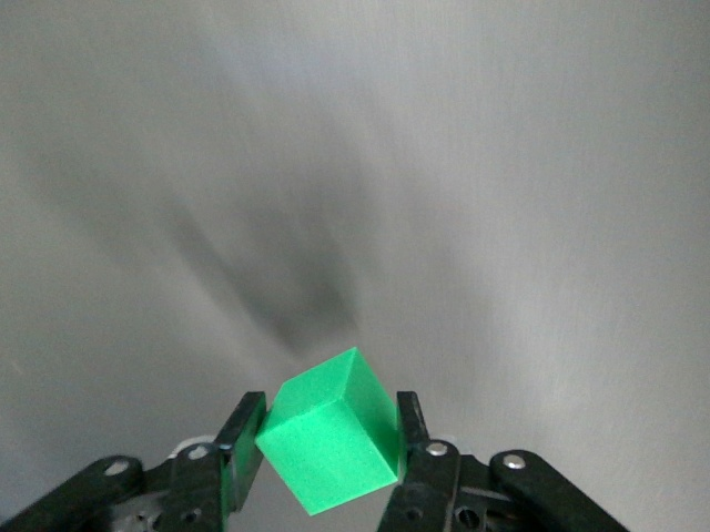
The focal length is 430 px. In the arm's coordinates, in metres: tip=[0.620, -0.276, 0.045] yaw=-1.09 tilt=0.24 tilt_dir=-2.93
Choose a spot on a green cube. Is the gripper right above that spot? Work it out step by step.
Green cube: pixel (326, 437)
Spot straight below the gripper: (331, 433)
Error right in the image ≈ 0.002 m
Error up in the image ≈ 0.018 m
Image right, in the arm's axes = (cos(yaw), sin(yaw)) = (cos(-1.09), sin(-1.09)) = (0.462, -0.887)
Image up, in the arm's axes = (-sin(yaw), cos(yaw)) = (0.887, 0.462)
Move = error right × image right + error up × image up = 0.002 × (0.462, -0.887) + 0.018 × (0.887, 0.462) = (0.017, 0.007) m
Target = tip + move = (0.620, -0.276) + (0.017, 0.007) = (0.637, -0.269) m
Distance to move = √(0.017² + 0.007²) = 0.018 m
Lined up (within 0.02 m)? 0.018 < 0.02, so yes
